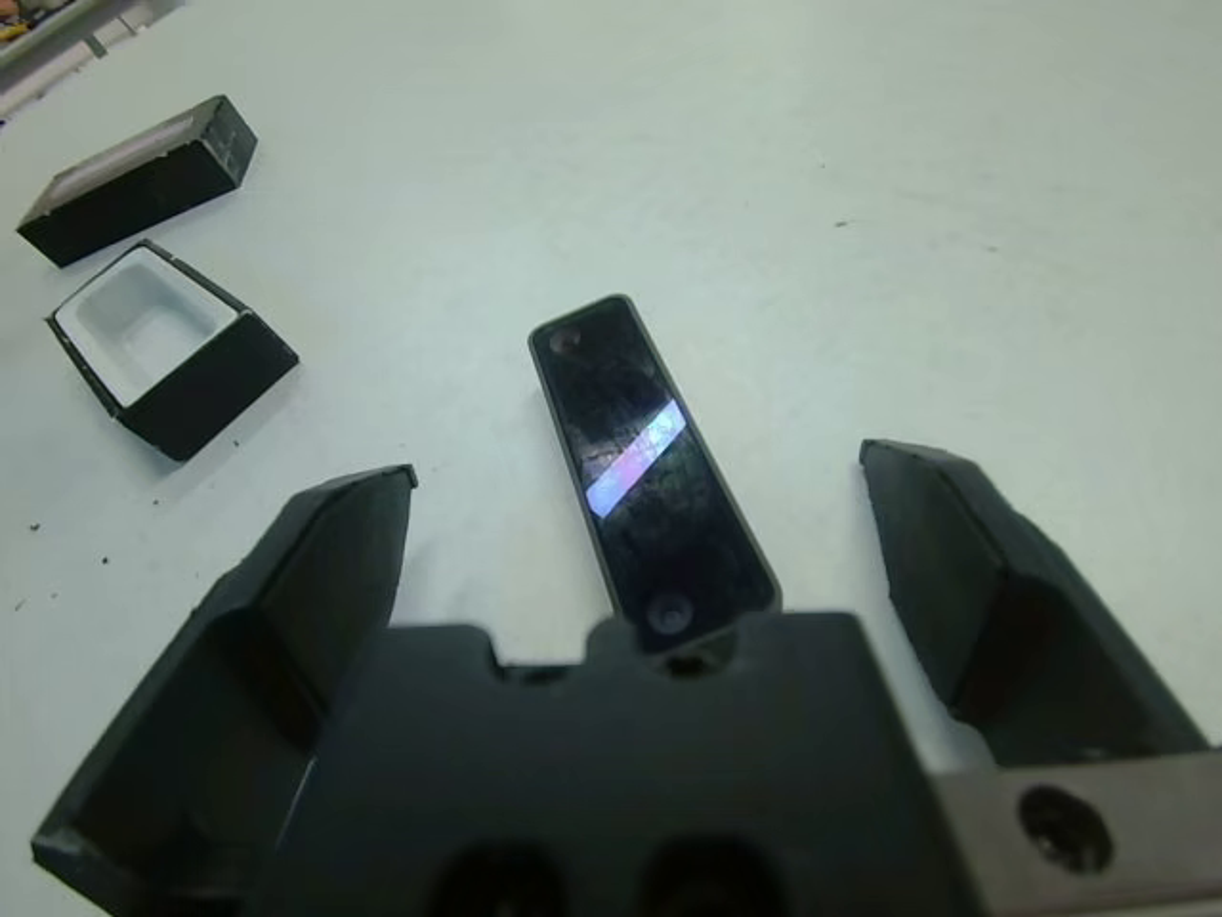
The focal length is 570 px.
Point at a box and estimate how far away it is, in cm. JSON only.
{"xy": [188, 161], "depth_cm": 26.4}
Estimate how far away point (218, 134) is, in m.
0.27
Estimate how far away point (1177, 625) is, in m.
0.09
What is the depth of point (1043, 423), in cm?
11.3
